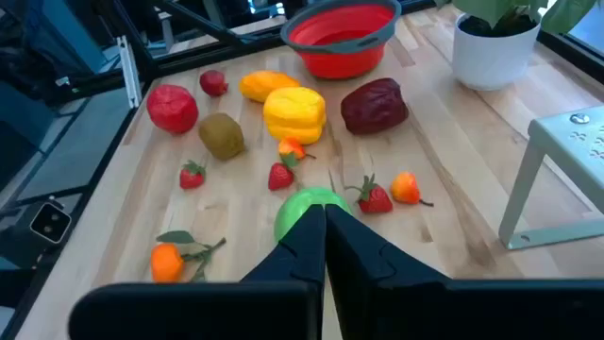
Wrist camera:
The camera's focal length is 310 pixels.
Suppose a caption reads 'the yellow pepper seen at (294, 105) appears on the right side of the small orange fruit seen at (166, 260)'. Is the caption correct? Yes.
To decrease the gap between the small orange fruit seen at (166, 260) and the green apple by moving only the small orange fruit seen at (166, 260), do I sweep it right or left in the image? Right.
If the gripper must move toward the maroon fruit seen at (374, 108), should it shift right or left in the camera image? Right.
